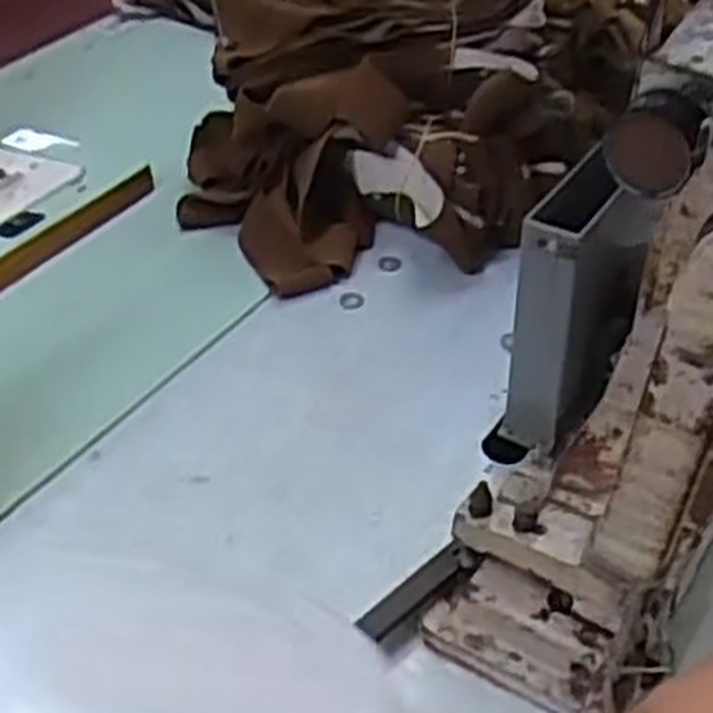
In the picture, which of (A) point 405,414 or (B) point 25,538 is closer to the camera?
(B) point 25,538

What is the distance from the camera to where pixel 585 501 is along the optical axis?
0.77m

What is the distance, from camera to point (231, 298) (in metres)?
1.02

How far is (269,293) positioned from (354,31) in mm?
256

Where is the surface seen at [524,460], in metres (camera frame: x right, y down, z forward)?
(0.130, 0.080, 0.856)

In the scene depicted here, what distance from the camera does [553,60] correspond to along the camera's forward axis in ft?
3.39

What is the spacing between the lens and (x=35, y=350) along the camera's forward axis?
985mm

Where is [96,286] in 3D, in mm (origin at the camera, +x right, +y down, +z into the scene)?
(-232, -63, 1017)

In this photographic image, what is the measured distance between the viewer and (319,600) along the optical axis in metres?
0.75

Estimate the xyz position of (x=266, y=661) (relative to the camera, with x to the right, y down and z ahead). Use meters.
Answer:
(-0.057, 0.193, 0.710)

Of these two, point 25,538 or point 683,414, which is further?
point 25,538

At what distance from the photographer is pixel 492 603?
2.298 ft

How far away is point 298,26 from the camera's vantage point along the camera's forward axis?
3.391 ft

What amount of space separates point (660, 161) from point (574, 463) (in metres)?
0.34

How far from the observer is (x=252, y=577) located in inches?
30.19

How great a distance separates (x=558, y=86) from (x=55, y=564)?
0.61 metres

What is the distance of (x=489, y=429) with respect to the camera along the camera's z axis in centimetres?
88.9

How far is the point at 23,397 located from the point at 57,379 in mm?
33

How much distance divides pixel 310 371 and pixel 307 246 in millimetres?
149

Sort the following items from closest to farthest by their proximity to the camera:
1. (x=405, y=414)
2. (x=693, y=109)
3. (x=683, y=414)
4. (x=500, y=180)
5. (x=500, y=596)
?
(x=693, y=109) → (x=683, y=414) → (x=500, y=596) → (x=405, y=414) → (x=500, y=180)

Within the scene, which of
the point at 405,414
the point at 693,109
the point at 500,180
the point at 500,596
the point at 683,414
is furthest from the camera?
the point at 500,180

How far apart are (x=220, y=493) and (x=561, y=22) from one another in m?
0.56

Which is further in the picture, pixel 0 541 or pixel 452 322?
pixel 452 322
